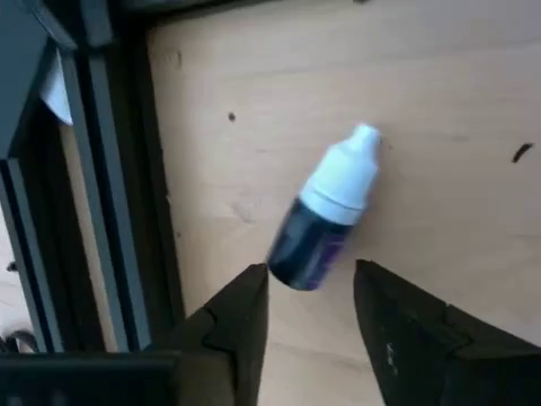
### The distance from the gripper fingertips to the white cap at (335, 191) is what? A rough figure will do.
Approximately 3 centimetres.

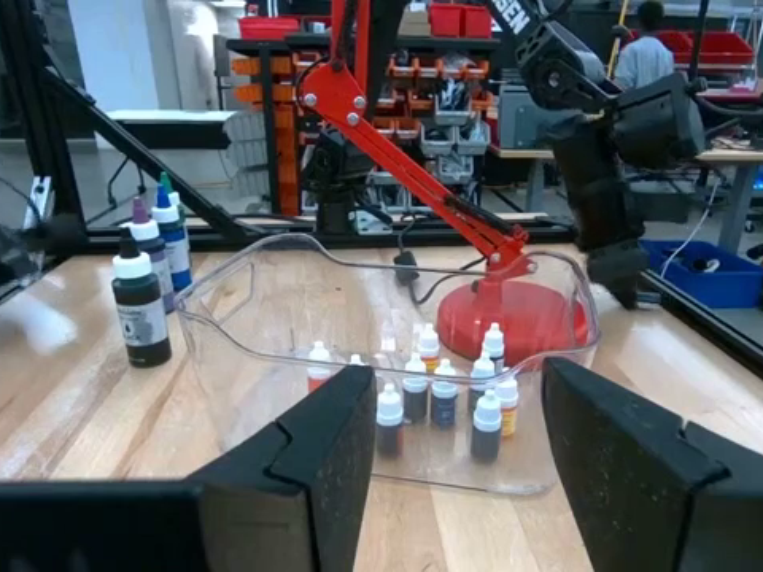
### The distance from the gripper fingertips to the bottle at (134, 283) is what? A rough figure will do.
Approximately 39 centimetres.

